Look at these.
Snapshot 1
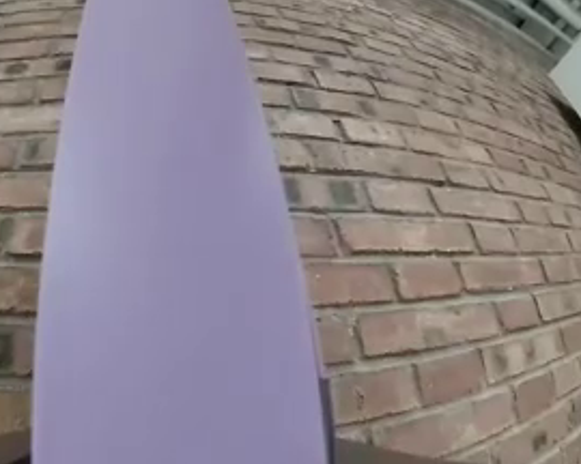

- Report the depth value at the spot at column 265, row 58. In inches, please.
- Somewhere near 21.2in.
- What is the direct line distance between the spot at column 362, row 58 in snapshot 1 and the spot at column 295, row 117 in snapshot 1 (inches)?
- It's about 11.7in.
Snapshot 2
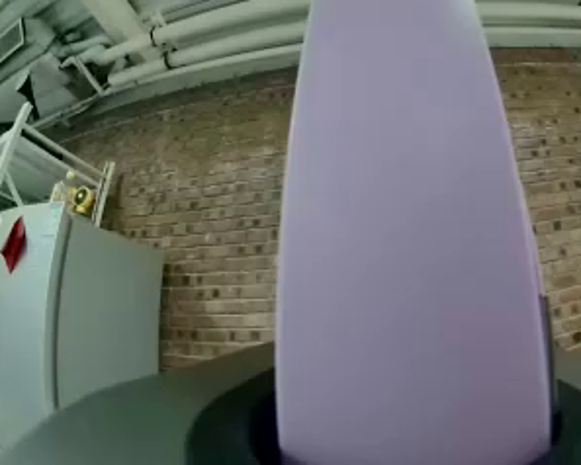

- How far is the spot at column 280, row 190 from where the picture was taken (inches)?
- The camera is 54.8in from the spot at column 280, row 190.
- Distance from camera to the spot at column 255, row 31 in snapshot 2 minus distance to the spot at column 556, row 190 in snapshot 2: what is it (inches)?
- by 18.1in
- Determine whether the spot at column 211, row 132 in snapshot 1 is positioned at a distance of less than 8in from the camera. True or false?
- true
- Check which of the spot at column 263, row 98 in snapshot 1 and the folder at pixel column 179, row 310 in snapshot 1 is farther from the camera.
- Probably the spot at column 263, row 98 in snapshot 1.
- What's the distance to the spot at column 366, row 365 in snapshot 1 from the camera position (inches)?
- Somewhere near 13.1in.
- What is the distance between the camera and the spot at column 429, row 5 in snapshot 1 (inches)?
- Somewhere near 46.5in.
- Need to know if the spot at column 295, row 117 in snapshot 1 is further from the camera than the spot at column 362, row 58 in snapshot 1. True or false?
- false
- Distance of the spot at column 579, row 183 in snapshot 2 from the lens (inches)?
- 34.8in.
